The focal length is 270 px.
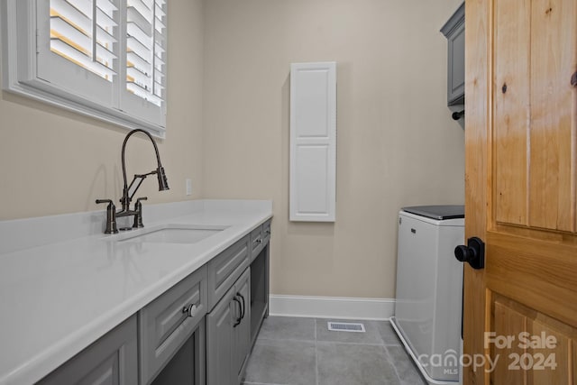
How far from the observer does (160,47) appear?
5.38 ft

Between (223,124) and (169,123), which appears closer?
(169,123)

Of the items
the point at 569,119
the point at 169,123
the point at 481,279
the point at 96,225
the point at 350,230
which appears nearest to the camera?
the point at 569,119

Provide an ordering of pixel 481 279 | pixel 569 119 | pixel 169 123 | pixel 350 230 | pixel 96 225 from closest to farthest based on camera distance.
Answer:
pixel 569 119, pixel 481 279, pixel 96 225, pixel 169 123, pixel 350 230

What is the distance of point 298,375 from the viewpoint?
5.11 feet

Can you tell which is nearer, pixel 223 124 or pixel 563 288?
pixel 563 288

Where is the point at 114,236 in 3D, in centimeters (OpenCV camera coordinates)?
(-72, 18, 111)

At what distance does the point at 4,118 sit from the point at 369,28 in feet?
7.70

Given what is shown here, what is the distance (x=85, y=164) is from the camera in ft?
3.71

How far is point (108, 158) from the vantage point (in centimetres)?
126

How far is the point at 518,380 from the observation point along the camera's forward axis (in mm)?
676

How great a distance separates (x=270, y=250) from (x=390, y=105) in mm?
1563

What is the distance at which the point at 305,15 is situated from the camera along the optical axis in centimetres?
224

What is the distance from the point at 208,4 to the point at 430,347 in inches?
119

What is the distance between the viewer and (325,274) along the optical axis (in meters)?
2.27

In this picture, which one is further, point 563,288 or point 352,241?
point 352,241

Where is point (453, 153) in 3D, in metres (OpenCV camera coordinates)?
(1.33, -0.31, 2.17)

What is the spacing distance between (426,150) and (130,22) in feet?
7.06

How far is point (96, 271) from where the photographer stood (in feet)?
2.21

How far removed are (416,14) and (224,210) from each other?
2.24 m

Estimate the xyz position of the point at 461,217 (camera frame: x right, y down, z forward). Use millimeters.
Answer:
(947, 139, 1472)

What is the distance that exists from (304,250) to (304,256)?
54 millimetres

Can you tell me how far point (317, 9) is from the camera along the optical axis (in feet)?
7.33
